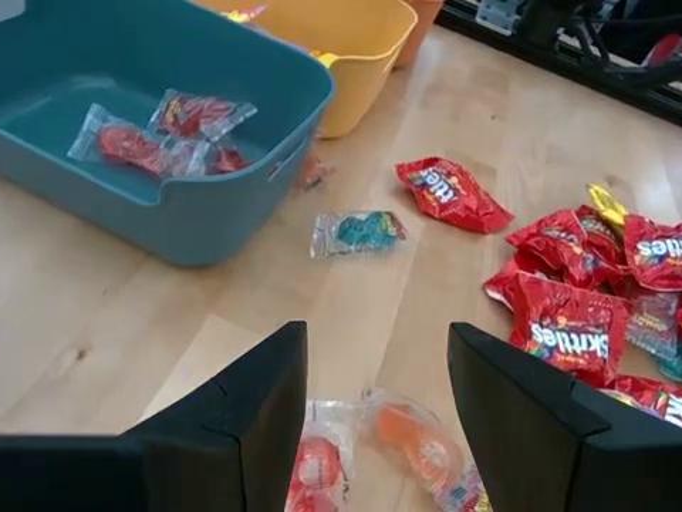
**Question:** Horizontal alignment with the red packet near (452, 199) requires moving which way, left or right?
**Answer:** right

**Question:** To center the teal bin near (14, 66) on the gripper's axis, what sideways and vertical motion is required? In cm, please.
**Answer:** left 22.0 / up 7.3

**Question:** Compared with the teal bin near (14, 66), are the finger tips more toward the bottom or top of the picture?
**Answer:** bottom

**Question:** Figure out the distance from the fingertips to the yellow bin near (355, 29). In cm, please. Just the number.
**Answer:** 38.5

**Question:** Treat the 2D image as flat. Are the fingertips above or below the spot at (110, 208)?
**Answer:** below

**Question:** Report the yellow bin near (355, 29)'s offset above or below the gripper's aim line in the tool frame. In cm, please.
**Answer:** up 11.1

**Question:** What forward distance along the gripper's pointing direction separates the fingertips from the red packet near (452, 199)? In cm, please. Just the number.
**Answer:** 23.7

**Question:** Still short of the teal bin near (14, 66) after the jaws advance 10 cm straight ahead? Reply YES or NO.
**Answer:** YES

